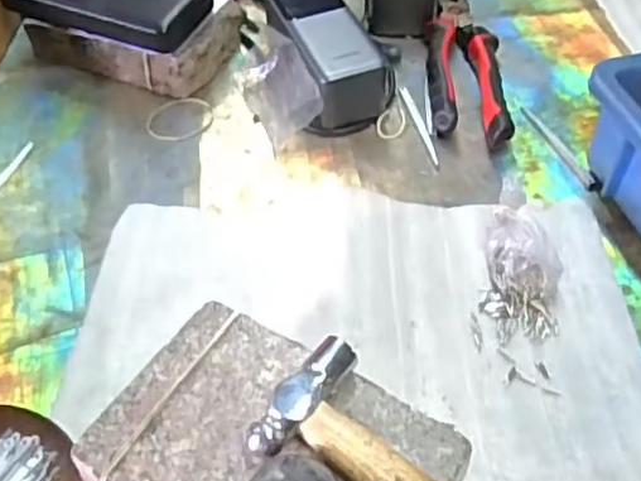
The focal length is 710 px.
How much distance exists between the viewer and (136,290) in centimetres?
43.6

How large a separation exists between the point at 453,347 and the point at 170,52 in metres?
0.297

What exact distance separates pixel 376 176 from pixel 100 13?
0.236 meters

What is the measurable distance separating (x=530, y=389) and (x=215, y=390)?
7.19 inches

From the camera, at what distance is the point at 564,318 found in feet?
1.414

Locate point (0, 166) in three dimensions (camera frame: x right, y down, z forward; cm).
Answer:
(-22.8, -5.3, 50.6)

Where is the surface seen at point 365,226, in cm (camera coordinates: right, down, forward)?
(2.8, -0.9, 44.3)

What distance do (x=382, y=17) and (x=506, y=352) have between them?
1.064 feet

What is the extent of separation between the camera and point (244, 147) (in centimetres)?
52.5

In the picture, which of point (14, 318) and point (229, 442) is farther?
point (14, 318)

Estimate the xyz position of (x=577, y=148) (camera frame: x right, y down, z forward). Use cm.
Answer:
(19.0, -6.8, 52.4)

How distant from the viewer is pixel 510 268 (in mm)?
434

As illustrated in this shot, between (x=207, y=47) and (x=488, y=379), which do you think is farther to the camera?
(x=207, y=47)

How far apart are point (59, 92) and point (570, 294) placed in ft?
1.334

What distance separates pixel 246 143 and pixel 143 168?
0.253ft

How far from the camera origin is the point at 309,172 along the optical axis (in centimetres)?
50.1

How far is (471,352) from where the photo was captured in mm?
418

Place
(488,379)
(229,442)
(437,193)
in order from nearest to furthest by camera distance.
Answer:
1. (229,442)
2. (488,379)
3. (437,193)

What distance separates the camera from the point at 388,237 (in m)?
0.450

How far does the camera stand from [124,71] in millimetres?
560

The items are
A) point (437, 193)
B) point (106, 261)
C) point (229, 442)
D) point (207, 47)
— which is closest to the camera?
point (229, 442)

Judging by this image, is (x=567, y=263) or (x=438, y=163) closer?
(x=567, y=263)

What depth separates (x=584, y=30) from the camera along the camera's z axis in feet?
2.044
